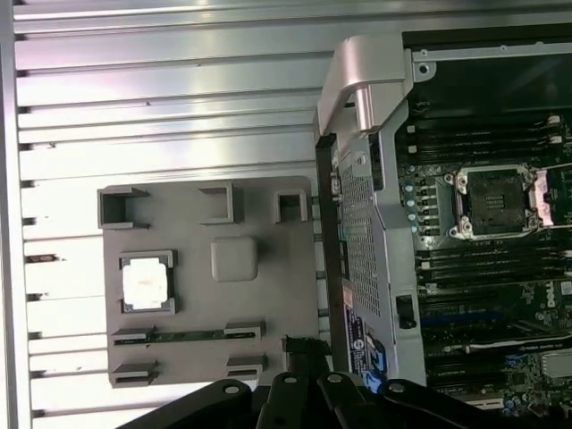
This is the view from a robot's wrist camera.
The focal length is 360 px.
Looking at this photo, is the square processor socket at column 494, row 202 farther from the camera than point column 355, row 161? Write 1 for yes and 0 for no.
1

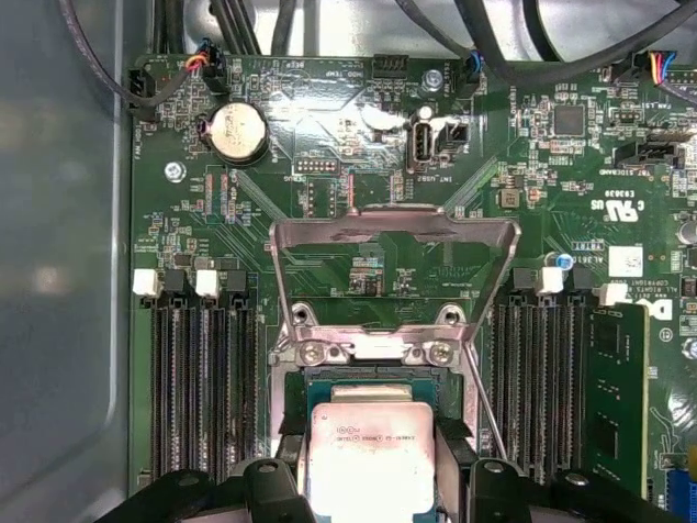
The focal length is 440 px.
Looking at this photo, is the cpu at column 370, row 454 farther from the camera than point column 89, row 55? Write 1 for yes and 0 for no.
1

